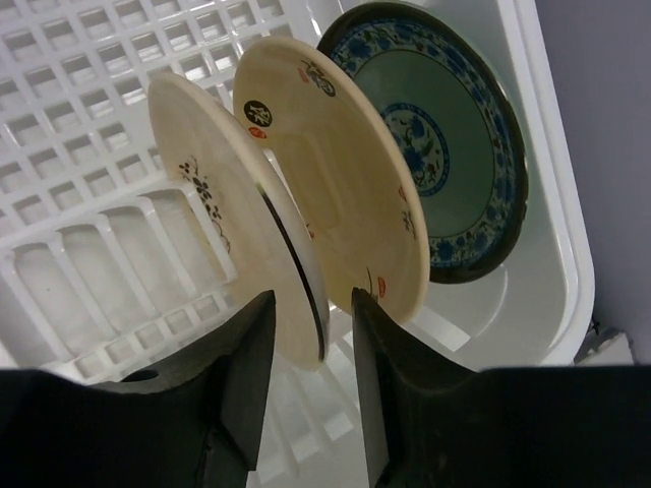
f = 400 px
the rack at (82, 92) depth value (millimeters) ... 233
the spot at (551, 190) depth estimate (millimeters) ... 172
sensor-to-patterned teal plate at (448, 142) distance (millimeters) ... 198
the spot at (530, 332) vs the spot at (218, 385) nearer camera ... spot at (218, 385)
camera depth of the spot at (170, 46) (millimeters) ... 245
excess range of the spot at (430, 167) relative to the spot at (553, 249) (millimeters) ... 34
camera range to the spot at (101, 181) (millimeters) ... 244
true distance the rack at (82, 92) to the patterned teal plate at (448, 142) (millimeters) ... 210
